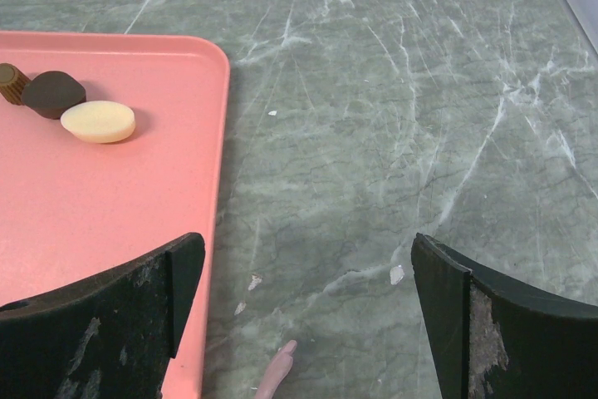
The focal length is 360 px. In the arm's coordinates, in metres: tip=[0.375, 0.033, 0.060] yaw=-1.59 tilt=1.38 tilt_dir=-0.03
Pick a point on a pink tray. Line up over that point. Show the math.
Pink tray: pixel (74, 204)
Spot straight below the gripper: (306, 280)
Gap right in the image ~ -0.134 m
Gap up in the image ~ 0.038 m
Image right, in the arm's axes = (cos(yaw), sin(yaw)) = (cos(-1.59), sin(-1.59)) = (-0.019, -1.000)
Image up, in the arm's axes = (-sin(yaw), cos(yaw)) = (1.000, -0.019)
Move = gap right * image right + gap up * image up = -0.134 * (-0.019, -1.000) + 0.038 * (1.000, -0.019) = (0.041, 0.133) m
Target = tip + move = (0.375, 0.033) + (0.041, 0.133) = (0.416, 0.166) m
Length of the move = sqrt(0.041**2 + 0.133**2) = 0.139 m
Lined up to begin with (within 0.02 m)? 0.139 >= 0.02, so no
